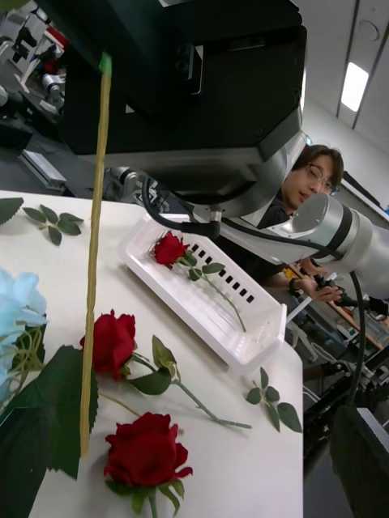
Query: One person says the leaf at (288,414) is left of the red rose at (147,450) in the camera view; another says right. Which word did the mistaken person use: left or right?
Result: Left
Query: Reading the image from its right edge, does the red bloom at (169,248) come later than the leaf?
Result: Yes
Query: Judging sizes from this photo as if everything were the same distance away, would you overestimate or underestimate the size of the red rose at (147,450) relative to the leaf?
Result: Overestimate
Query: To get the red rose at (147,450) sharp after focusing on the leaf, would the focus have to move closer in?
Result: Yes
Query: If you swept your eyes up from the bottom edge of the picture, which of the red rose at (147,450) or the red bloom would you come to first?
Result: The red rose
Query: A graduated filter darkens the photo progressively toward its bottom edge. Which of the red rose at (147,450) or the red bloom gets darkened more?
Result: The red rose
